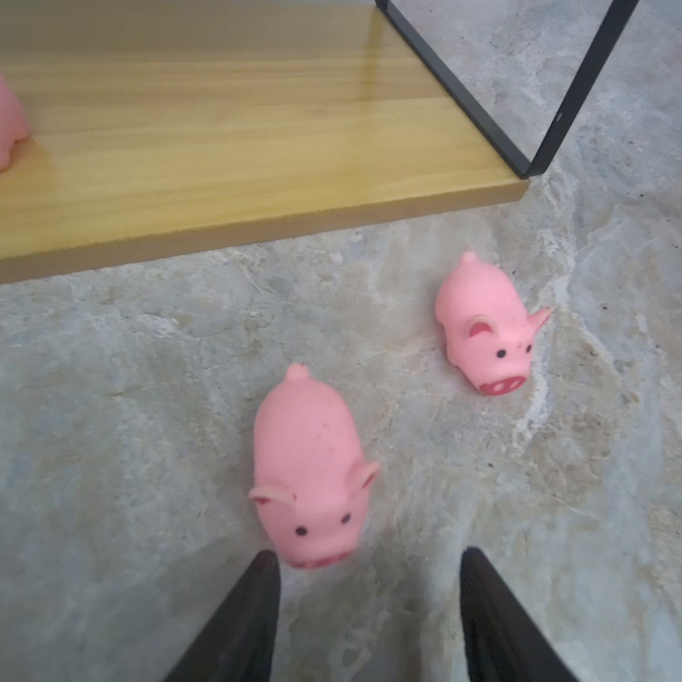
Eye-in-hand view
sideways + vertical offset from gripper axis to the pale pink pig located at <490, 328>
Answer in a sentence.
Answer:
Move the gripper 42 millimeters to the right and 36 millimeters up.
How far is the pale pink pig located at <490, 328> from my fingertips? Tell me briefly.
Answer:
My estimate: 78 millimeters.
